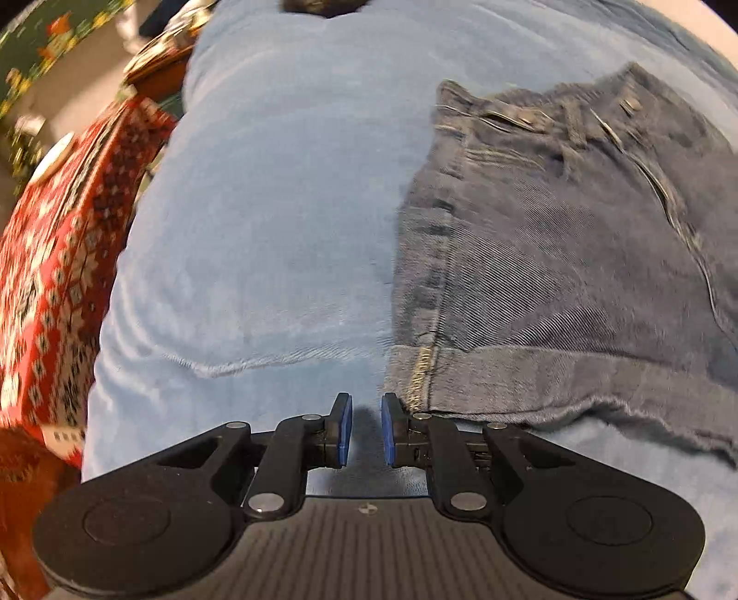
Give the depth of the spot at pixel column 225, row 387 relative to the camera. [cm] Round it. 19 centimetres
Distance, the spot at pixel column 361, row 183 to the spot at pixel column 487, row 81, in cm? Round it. 22 centimetres
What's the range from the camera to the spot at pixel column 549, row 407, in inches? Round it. 6 inches
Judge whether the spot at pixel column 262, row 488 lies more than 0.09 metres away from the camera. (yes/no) No
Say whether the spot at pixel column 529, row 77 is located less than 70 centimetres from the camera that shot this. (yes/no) Yes
